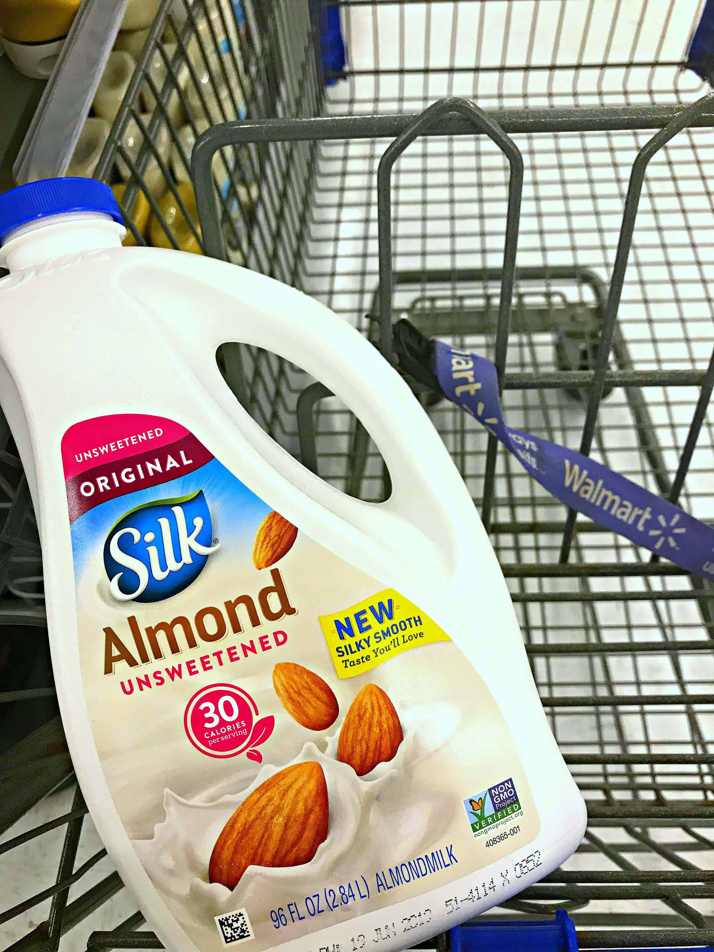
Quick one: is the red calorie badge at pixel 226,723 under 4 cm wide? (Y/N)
Y.
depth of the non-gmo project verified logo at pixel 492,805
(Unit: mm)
404 mm.
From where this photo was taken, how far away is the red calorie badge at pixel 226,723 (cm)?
The camera is 40 cm from the red calorie badge at pixel 226,723.
